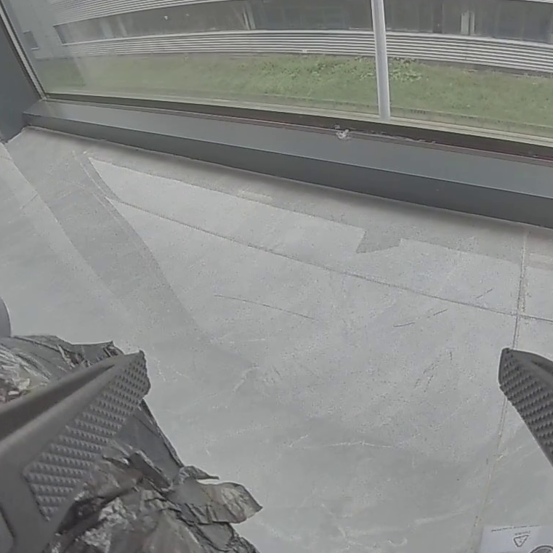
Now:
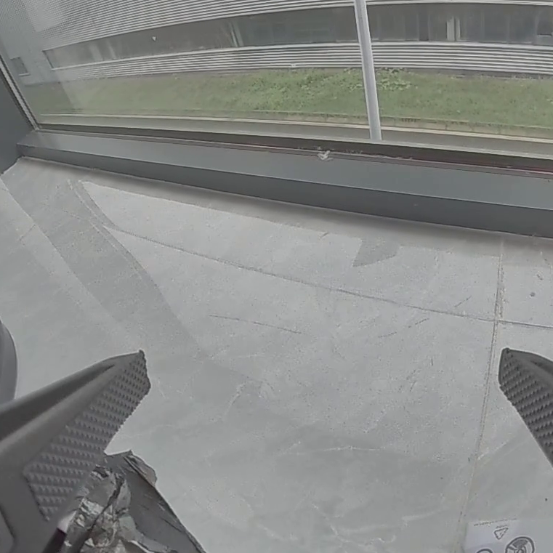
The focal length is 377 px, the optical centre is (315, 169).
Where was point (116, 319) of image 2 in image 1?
[117, 295]
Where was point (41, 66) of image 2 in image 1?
[52, 41]
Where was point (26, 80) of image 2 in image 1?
[36, 54]
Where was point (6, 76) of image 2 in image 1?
[15, 43]
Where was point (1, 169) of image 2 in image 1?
[6, 138]
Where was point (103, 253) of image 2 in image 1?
[106, 226]
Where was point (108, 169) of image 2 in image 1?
[115, 141]
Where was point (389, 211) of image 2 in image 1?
[408, 196]
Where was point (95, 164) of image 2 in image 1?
[102, 135]
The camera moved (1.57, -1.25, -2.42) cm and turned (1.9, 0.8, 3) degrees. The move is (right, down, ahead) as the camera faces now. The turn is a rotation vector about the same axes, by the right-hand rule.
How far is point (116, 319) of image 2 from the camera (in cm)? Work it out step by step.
Same point in image 1: (117, 295)
Lens distortion: too large to triangulate
Estimated depth: about 43.9 cm
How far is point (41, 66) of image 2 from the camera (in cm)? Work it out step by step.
Same point in image 1: (52, 41)
Lens distortion: too large to triangulate
Estimated depth: about 74.7 cm
